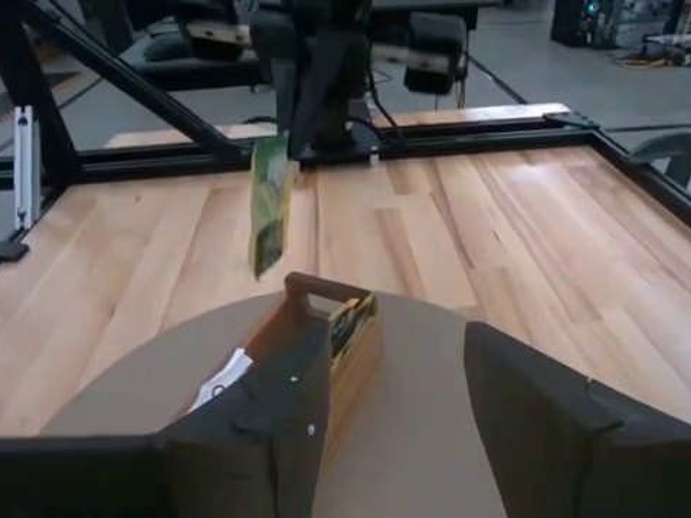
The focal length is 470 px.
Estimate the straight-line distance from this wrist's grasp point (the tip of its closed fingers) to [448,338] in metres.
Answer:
0.27

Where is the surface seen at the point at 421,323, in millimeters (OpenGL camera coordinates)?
(62, -53, -382)

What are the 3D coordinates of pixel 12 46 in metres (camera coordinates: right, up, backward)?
(-0.373, 0.238, -0.531)

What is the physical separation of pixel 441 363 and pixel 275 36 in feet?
0.81

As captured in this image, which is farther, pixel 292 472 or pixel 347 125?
pixel 347 125

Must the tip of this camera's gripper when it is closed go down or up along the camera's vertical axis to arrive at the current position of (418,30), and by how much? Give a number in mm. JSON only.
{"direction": "up", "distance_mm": 157}

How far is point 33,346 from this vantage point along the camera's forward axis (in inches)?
15.34

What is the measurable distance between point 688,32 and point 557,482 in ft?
18.07

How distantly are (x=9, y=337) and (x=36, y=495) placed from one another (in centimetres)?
44.9

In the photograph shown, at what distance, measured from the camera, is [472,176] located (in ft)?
1.95

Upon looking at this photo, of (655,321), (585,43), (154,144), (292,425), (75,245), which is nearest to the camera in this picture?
(292,425)

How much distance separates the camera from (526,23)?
17.282 ft

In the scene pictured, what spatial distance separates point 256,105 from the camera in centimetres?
92.3

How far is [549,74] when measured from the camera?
3855 mm

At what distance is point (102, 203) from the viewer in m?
0.59

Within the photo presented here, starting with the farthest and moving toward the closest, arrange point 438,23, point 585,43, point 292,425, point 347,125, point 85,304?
point 585,43, point 347,125, point 85,304, point 438,23, point 292,425

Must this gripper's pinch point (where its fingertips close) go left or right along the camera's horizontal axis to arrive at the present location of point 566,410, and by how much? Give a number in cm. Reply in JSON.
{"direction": "right", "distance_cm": 1.8}

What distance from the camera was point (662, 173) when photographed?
53.4 centimetres

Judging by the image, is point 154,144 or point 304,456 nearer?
point 304,456

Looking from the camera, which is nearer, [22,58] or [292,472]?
[292,472]

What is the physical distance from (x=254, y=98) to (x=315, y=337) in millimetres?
948

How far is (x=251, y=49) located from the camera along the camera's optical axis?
32.5 cm

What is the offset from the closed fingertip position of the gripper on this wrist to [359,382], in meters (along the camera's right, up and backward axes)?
(-0.004, -0.063, -0.203)

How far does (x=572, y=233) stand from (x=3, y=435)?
20.24 inches

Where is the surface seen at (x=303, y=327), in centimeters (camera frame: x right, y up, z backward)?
(-3.2, -5.1, -35.2)

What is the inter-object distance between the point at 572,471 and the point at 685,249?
48.7cm

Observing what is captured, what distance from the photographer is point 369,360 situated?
323mm
